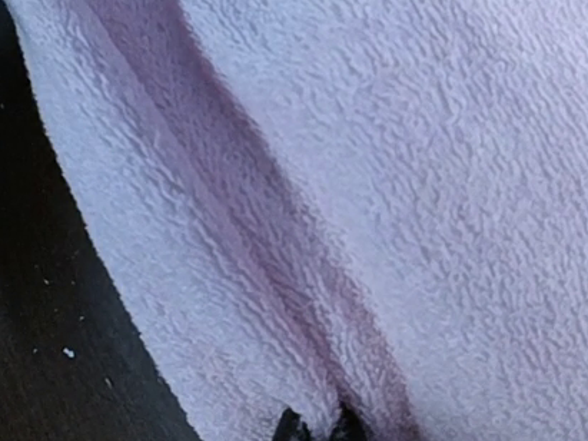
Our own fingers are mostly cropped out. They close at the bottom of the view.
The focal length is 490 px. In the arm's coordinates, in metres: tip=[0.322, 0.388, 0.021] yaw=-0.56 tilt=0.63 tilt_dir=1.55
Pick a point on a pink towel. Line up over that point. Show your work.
Pink towel: pixel (402, 115)
Going straight down, the gripper lands at: (321, 429)
Gap right in the image: about 0.018 m
Gap up in the image: about 0.063 m
Image right, in the arm's axes = (cos(yaw), sin(yaw)) = (cos(-0.56), sin(-0.56)) = (0.847, -0.531)
Image up, in the arm's axes = (-sin(yaw), cos(yaw)) = (0.531, 0.847)
Move = gap right * image right + gap up * image up = 0.018 * (0.847, -0.531) + 0.063 * (0.531, 0.847) = (0.049, 0.044) m
New position = tip + move = (0.322, 0.388) + (0.049, 0.044) = (0.371, 0.432) m
Length of the move = sqrt(0.049^2 + 0.044^2) = 0.066 m
Lined up already (within 0.02 m)? 0.066 >= 0.02, so no
